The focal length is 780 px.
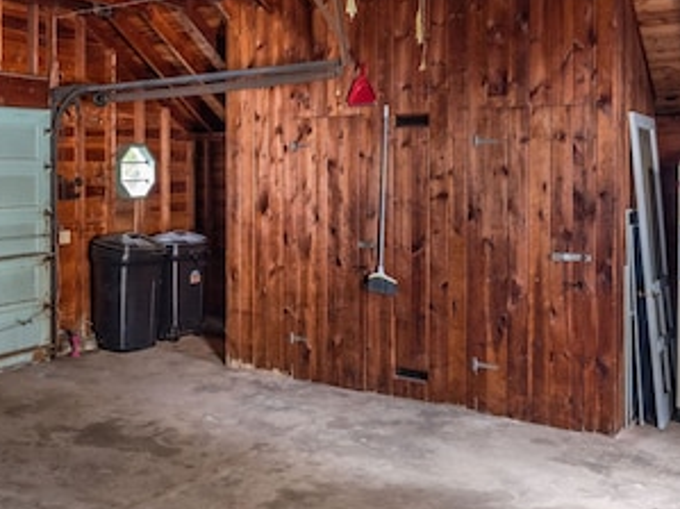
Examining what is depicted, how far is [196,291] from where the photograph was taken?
7.07 m

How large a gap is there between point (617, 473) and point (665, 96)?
269cm

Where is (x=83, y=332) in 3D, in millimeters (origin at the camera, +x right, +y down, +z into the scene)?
(-2222, 683, 6466)

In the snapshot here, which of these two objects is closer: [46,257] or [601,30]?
[601,30]

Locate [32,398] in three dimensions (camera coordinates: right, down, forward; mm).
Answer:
(-2053, 973, 4967)

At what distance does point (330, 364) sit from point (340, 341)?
0.62 feet

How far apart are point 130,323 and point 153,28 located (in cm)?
253

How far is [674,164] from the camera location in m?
5.81

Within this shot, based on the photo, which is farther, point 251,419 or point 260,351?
point 260,351

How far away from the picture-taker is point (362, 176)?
215 inches

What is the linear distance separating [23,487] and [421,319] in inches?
109

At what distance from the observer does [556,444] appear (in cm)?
467

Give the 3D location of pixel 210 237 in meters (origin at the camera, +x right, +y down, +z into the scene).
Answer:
(-1.37, -0.18, 8.01)

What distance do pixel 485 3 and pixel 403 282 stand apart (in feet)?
6.09

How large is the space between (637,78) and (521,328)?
1.70 m

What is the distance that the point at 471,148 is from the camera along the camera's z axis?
202 inches

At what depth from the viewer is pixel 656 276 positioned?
5.38 metres

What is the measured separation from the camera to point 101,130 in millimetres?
6578

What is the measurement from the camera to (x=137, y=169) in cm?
697

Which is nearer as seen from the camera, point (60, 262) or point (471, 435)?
point (471, 435)

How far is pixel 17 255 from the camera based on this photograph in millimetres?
5745
